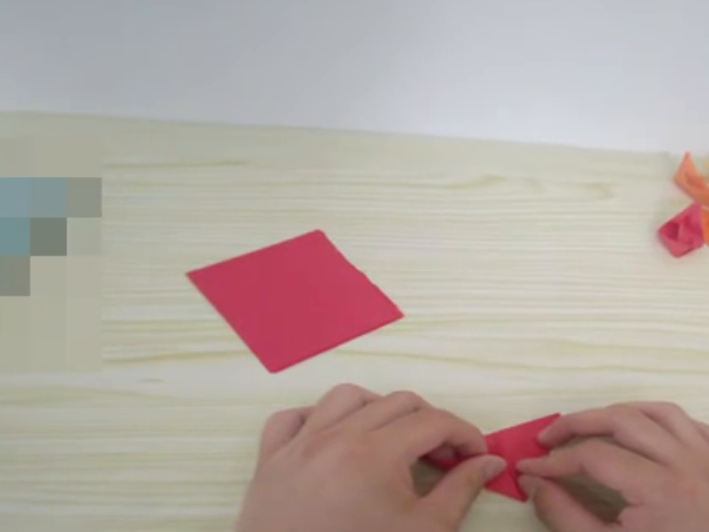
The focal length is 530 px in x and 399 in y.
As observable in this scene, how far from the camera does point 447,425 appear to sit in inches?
9.45

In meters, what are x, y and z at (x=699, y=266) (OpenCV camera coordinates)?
(0.245, -0.005, 0.339)

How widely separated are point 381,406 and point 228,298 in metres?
0.139

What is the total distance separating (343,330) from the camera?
0.329 metres

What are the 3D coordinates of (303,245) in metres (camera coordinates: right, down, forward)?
(-0.030, -0.016, 0.376)

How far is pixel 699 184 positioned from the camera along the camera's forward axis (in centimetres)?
38.4

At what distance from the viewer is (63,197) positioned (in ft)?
1.321

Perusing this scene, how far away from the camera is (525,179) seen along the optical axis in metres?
0.406

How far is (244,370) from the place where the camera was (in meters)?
0.318

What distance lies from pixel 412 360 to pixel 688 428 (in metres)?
0.162

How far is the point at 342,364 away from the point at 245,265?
106mm

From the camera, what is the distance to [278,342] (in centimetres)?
32.6

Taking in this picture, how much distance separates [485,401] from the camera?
0.284 metres

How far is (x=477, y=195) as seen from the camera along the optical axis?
39.9cm

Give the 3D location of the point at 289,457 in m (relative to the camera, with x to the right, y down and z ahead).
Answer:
(-0.029, 0.113, 0.244)

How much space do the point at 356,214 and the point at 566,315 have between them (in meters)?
0.171
